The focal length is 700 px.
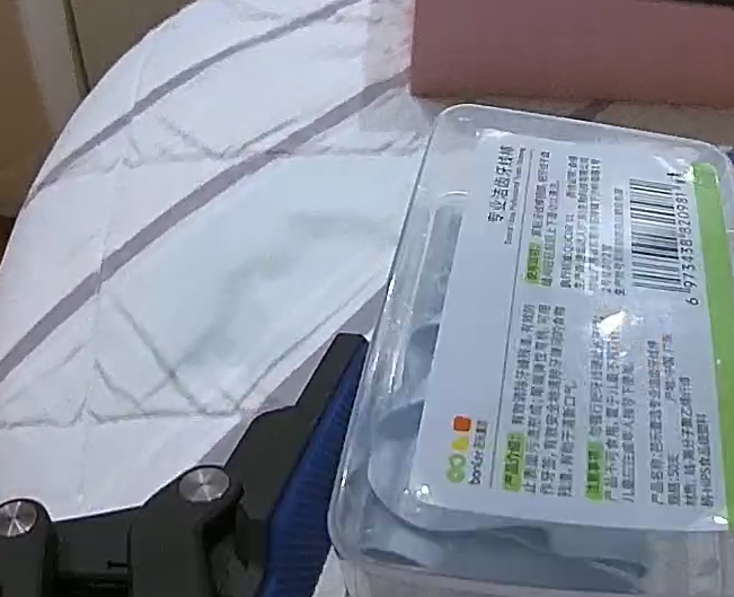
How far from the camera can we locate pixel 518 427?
0.09m

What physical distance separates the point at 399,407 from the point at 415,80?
0.629 ft

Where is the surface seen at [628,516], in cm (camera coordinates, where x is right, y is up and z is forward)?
(3.0, -2.8, 7.9)

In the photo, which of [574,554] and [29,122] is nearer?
[574,554]

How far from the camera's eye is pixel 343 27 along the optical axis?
0.29 m

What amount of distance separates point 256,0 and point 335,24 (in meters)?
0.05

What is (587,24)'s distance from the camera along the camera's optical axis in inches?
9.17

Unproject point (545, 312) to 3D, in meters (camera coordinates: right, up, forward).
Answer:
(0.025, -0.002, 0.097)

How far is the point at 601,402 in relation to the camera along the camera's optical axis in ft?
0.29

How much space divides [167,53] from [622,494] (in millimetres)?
264

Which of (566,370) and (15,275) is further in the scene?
(15,275)

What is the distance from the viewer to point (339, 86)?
26.2 cm

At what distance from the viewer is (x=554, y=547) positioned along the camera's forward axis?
79mm

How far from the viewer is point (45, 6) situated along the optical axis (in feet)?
3.24

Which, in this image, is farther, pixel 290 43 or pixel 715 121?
pixel 290 43

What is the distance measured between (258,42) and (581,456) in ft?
0.81

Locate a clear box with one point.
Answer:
(567,383)

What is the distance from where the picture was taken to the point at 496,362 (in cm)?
9.3
